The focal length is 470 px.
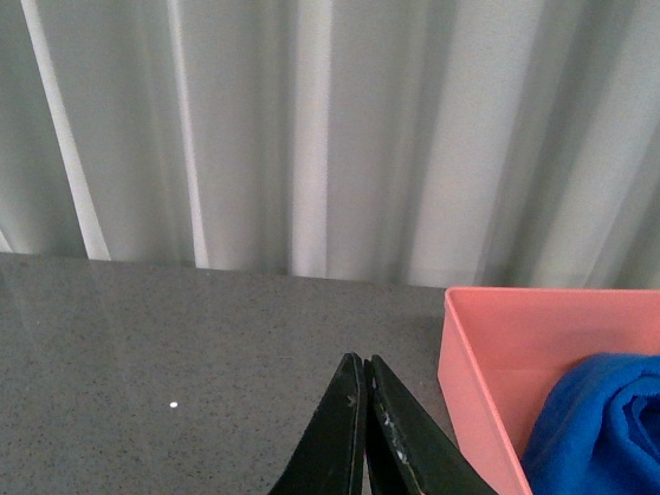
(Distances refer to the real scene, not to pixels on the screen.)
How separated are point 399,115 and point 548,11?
0.18m

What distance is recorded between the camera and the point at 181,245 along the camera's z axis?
687mm

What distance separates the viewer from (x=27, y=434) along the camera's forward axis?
0.41 metres

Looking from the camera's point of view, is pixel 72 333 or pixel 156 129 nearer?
pixel 72 333

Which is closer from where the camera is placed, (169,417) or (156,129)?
(169,417)

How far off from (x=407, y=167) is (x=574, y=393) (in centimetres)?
32.0

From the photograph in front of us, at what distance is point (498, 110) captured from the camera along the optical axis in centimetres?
51.5

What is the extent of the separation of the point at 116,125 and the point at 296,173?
231 millimetres

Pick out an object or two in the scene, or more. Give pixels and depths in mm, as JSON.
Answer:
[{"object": "towel", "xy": [613, 445], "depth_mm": 345}, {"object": "bin", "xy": [500, 363], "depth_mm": 508}]

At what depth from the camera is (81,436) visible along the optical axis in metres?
0.41

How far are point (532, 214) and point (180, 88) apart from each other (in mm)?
464

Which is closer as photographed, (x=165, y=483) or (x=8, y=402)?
(x=165, y=483)

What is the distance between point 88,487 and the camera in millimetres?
367

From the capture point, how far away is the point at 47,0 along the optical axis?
1.578 feet

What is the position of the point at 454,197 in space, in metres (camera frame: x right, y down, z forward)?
(0.152, -0.060, 0.583)

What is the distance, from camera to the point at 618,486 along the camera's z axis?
347 mm

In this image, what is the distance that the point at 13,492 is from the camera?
0.36m

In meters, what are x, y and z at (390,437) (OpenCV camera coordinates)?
(0.009, 0.030, 0.073)
